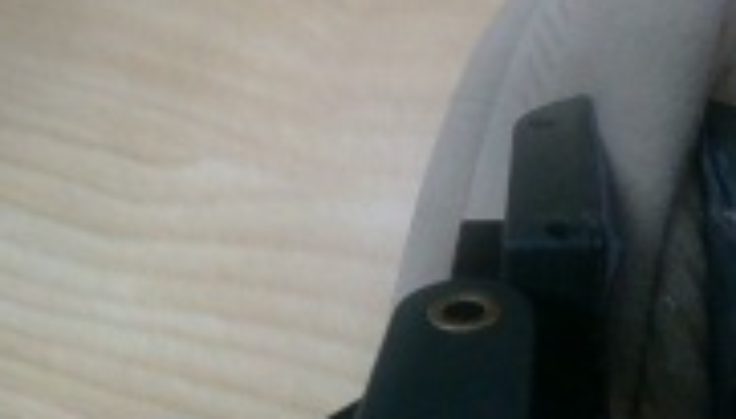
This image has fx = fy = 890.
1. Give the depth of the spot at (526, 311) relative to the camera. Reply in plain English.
The spot at (526, 311) lies at roughly 71 millimetres from the camera.
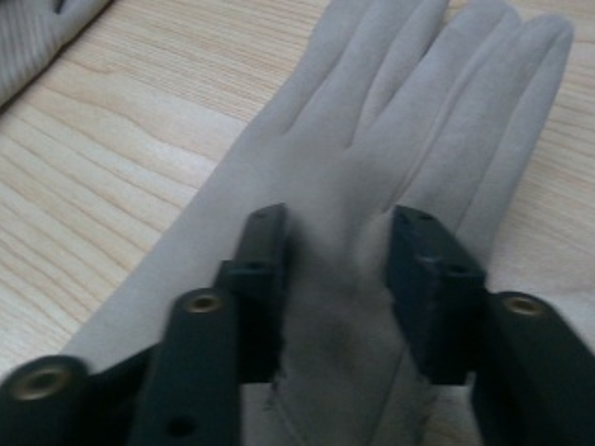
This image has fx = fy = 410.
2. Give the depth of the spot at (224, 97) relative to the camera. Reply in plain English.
The spot at (224, 97) lies at roughly 151 millimetres from the camera.
